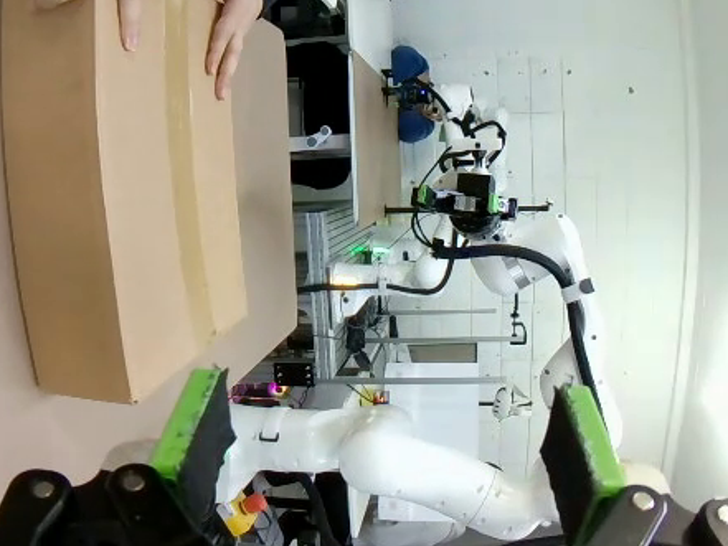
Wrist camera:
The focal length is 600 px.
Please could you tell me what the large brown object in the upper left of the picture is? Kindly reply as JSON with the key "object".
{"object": "cardboard box"}
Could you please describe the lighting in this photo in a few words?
Bright indoor lighting
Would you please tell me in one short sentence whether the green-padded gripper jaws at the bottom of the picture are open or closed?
The gripper jaws are open.
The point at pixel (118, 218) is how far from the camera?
0.43 m.
